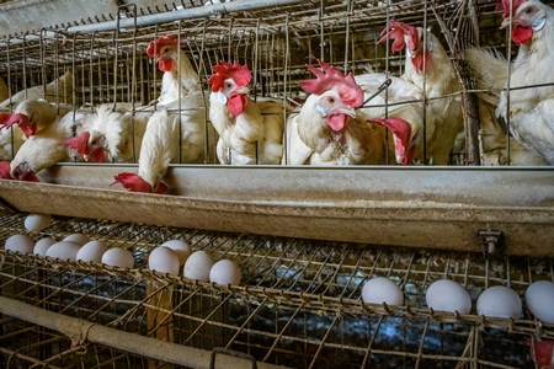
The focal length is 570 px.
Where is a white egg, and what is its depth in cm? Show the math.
Position in the image: (448, 297)
Opposite edges: (427, 290), (470, 303)
Size in the image = sqrt((470 - 427)^2 + (303 - 290)^2) = 45 px
Real size: about 5.7 cm
Depth = focal length * real size / size in the image = 570 * 5.7 / 45 = 72.2 cm
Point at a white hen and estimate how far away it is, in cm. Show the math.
Position in the image: (244, 118)
Opposite edges: (220, 62), (264, 162)
Size in the image = sqrt((264 - 220)^2 + (162 - 62)^2) = 109 px
Real size: about 18.3 cm
Depth = focal length * real size / size in the image = 570 * 18.3 / 109 = 95.7 cm
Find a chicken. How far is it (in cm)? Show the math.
Position in the image: (431, 86)
Opposite edges: (411, 26), (448, 161)
Size in the image = sqrt((448 - 411)^2 + (161 - 26)^2) = 140 px
Real size: about 23.0 cm
Depth = focal length * real size / size in the image = 570 * 23.0 / 140 = 93.6 cm
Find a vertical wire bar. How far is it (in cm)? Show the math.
Position in the image: (285, 89)
Opposite edges: (285, 164), (287, 14)
Size in the image = sqrt((287 - 285)^2 + (164 - 14)^2) = 150 px
Real size: about 24.2 cm
Depth = focal length * real size / size in the image = 570 * 24.2 / 150 = 92.0 cm
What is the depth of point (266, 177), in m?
0.858
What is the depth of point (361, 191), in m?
0.797
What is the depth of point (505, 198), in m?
0.721
